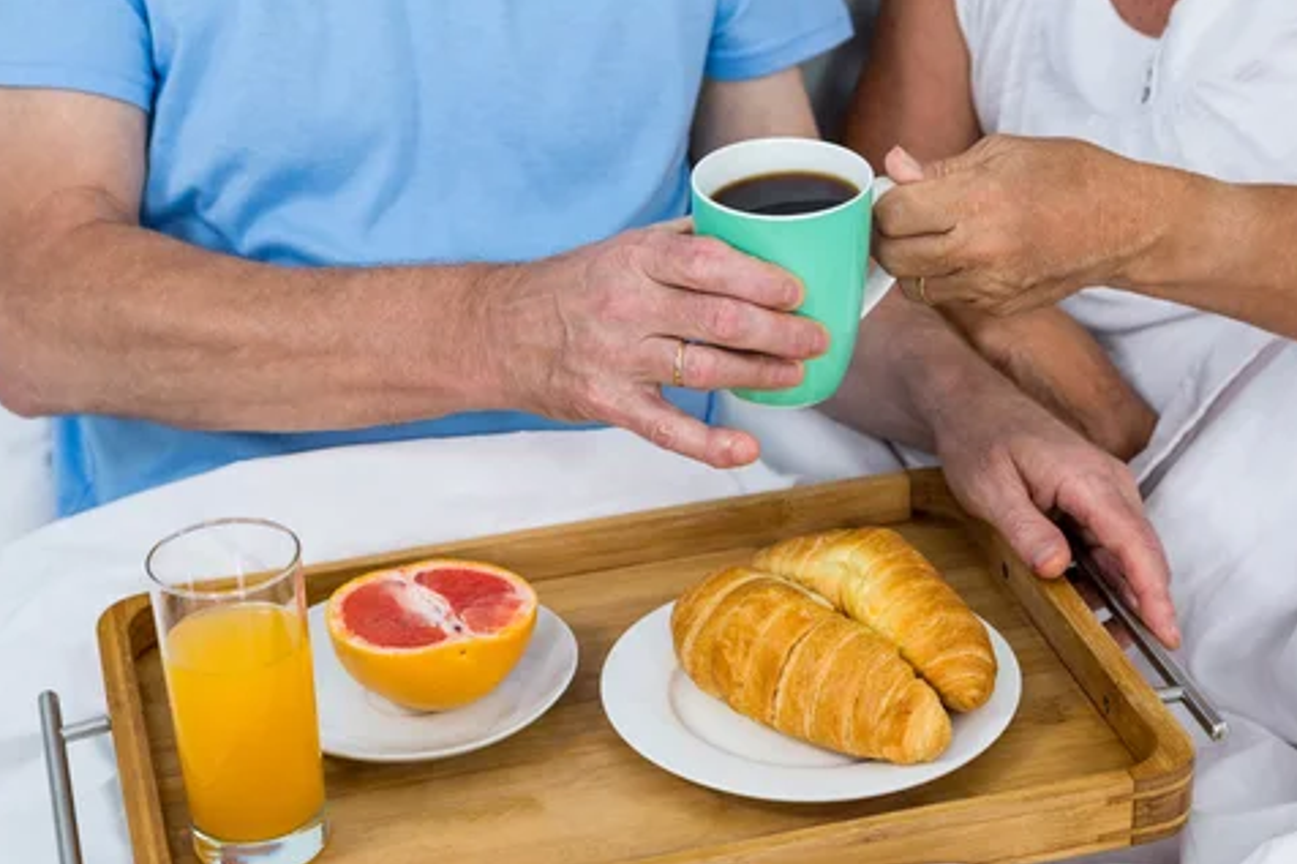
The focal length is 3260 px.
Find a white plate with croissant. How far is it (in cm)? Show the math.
Position in the image: (816, 671)
Opposite edges: (603, 688), (1017, 660)
Size in the image = sqrt((1017 - 603)**2 + (688 - 660)**2) = 415 px
True size ~ 17.6 cm
Distance = focal length * true size / size in the image = 3260 * 17.6 / 415 = 138.3 cm
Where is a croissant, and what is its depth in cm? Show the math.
Position in the image: (805, 669)
Opposite edges: (677, 603), (949, 742)
Size in the image = sqrt((949 - 677)**2 + (742 - 603)**2) = 305 px
True size ~ 12.8 cm
Distance = focal length * true size / size in the image = 3260 * 12.8 / 305 = 136.8 cm
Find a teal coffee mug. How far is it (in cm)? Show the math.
Position in the image: (799, 238)
Opposite edges: (764, 140), (846, 374)
Size in the image = sqrt((846 - 764)**2 + (374 - 140)**2) = 248 px
True size ~ 10.4 cm
Distance = focal length * true size / size in the image = 3260 * 10.4 / 248 = 136.7 cm
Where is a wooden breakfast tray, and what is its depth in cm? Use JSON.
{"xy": [608, 799], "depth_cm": 137.1}
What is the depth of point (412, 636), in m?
1.389
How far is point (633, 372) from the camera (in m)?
1.430
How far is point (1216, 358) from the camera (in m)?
1.653
